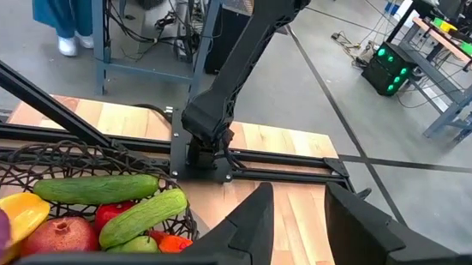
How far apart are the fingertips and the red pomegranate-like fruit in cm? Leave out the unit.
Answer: 34.4
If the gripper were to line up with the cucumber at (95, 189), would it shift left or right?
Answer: left
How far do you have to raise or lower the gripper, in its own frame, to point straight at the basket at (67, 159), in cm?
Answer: down by 9.8
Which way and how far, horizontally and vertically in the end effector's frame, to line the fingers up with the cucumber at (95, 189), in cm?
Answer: left by 25.6, down by 12.7
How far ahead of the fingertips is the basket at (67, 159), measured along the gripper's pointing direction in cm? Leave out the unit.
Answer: 29.0
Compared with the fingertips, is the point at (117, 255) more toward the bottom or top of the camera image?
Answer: bottom
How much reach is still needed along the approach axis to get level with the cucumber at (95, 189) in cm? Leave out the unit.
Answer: 24.5
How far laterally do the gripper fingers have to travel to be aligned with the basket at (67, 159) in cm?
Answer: left by 32.0
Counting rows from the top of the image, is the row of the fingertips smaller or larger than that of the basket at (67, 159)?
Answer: larger
